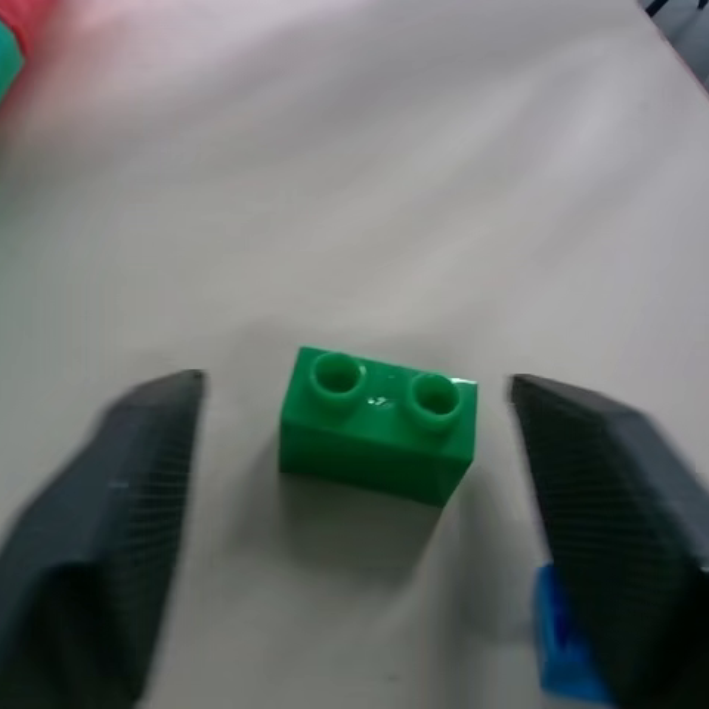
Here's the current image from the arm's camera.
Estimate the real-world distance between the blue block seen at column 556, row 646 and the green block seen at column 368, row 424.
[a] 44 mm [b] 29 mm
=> a
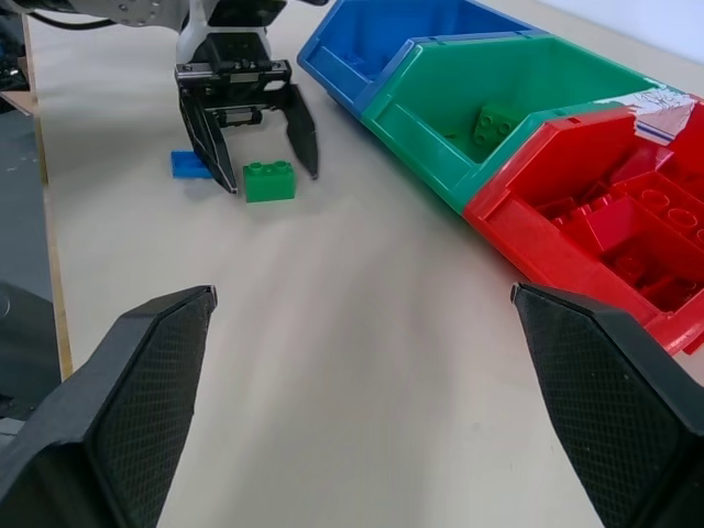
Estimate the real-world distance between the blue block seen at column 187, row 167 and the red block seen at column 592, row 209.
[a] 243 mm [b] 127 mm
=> a
